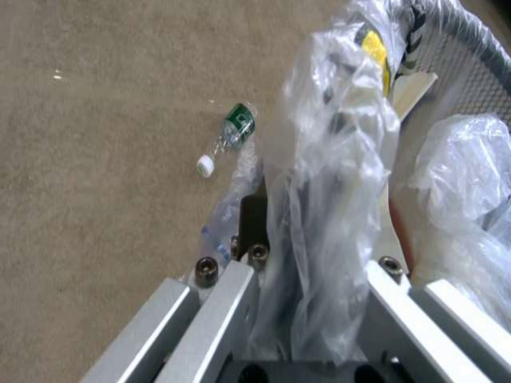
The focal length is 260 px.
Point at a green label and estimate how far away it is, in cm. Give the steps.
Location: (240, 116)
Opposite edges: (235, 126), (251, 114)
Span in pixels = sqrt((251 - 235)^2 + (126 - 114)^2) = 20 px
True span ≈ 4.4 cm
Depth = focal length * true span / span in pixels = 260 * 4.4 / 20 = 57.2 cm
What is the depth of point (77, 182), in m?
0.439
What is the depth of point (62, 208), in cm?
41.8
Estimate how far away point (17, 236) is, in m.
0.387
